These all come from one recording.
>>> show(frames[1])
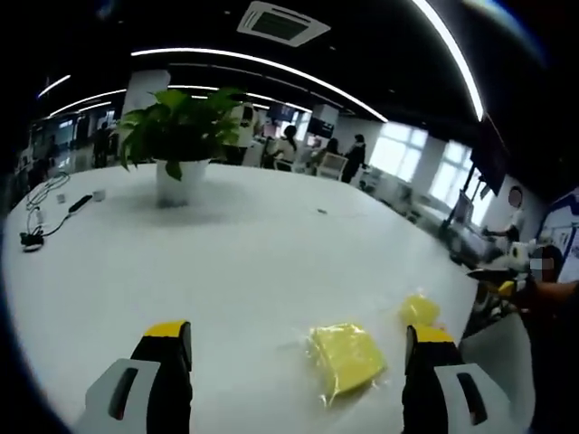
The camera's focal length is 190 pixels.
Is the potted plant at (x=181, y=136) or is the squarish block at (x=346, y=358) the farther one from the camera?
the potted plant
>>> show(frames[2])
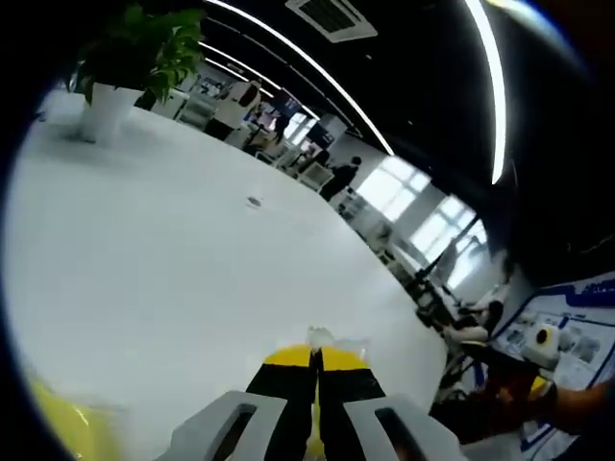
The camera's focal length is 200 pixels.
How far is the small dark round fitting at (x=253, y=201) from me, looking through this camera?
around 0.473 meters
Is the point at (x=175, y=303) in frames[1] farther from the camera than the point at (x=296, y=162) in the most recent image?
no
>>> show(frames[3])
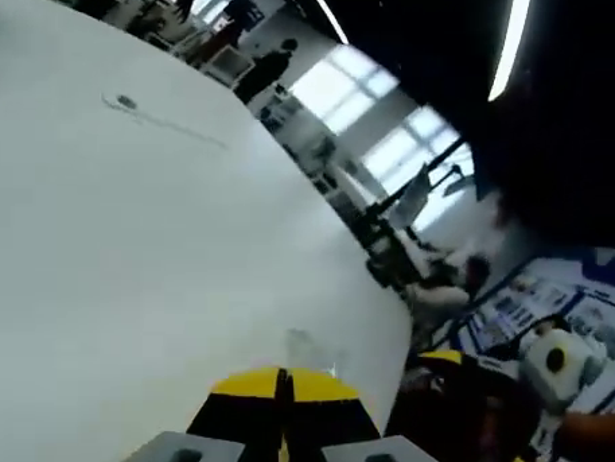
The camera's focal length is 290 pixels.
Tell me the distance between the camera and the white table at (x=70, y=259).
around 0.150 meters
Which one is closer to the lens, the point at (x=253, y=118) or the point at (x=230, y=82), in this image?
the point at (x=253, y=118)
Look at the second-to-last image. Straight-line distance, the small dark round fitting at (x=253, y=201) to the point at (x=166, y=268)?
around 0.327 meters
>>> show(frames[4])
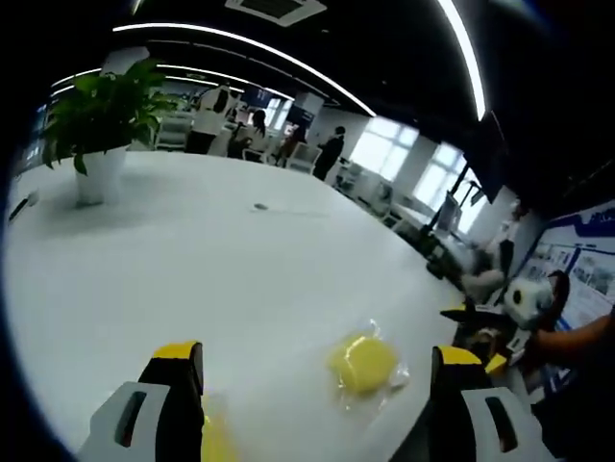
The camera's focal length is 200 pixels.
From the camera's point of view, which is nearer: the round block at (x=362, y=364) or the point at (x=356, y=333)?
the round block at (x=362, y=364)
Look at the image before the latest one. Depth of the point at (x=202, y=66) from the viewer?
around 2.449 meters
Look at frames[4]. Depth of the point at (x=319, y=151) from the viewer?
around 2.932 meters
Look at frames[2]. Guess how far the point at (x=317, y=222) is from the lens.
around 0.725 meters
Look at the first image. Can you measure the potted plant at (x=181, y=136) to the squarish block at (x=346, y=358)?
around 0.500 meters
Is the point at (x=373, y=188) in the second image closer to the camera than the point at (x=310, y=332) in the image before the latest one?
no
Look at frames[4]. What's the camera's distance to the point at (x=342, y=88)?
around 3.387 meters
